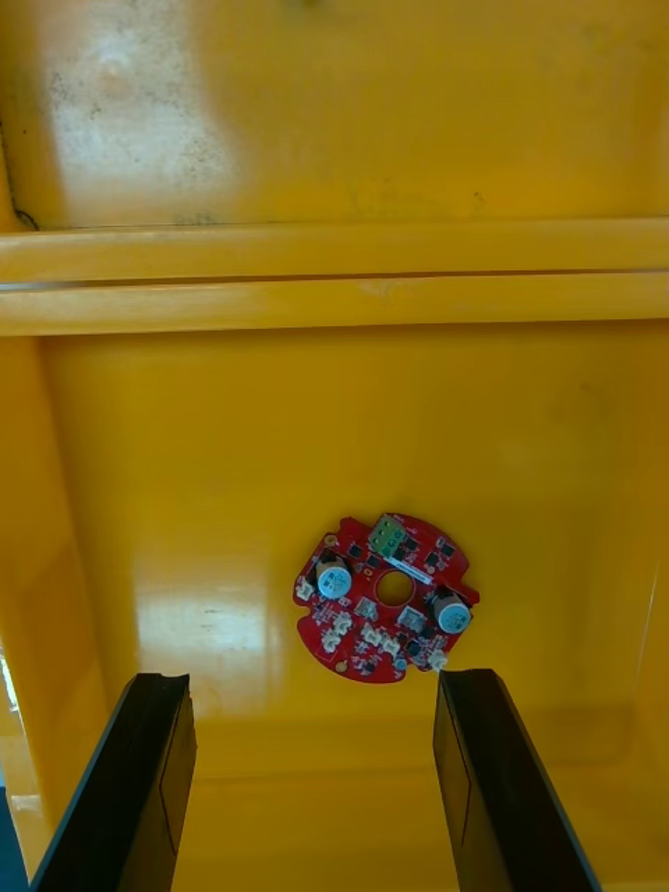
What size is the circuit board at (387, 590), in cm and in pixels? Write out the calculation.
True size ~ 9.0 cm
Endpoints: (340, 675), (425, 523)
Size in pixels = sqrt((425 - 340)**2 + (675 - 523)**2) = 174 px
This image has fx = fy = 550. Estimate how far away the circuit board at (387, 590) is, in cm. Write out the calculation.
Distance = focal length * true size / size in pixels = 550 * 9.0 / 174 = 28.4 cm
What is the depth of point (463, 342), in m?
0.246
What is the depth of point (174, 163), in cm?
22.2
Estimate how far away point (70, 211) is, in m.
0.226
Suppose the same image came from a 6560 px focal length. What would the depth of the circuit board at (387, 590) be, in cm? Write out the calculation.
Distance = focal length * true size / size in pixels = 6560 * 9.0 / 174 = 339.3 cm
